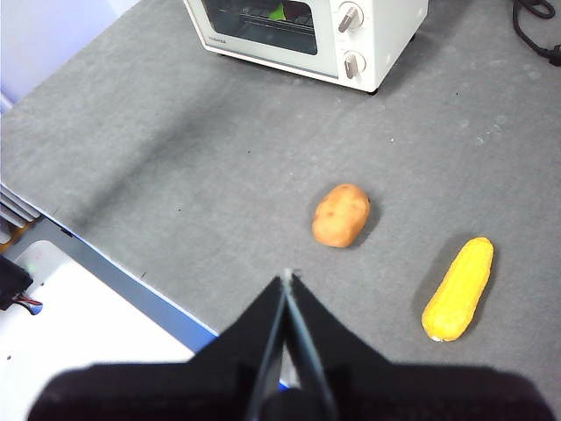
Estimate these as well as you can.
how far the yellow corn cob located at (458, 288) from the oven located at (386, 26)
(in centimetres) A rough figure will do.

about 38 cm

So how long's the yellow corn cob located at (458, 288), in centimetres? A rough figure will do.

about 13 cm

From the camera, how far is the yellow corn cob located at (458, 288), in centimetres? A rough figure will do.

about 42 cm

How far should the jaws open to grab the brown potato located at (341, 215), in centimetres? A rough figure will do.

about 6 cm

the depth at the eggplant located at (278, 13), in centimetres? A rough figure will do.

about 60 cm

